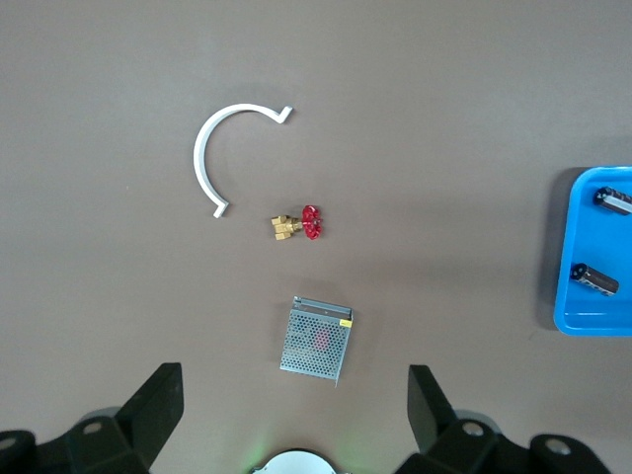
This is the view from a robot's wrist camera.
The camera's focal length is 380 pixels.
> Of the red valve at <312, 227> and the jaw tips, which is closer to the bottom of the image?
The jaw tips are closer to the bottom edge than the red valve at <312, 227>.
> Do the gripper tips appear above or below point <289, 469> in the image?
The gripper tips appear above point <289, 469> in the image.
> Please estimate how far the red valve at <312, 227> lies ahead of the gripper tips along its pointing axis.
The red valve at <312, 227> is 40.9 cm ahead.
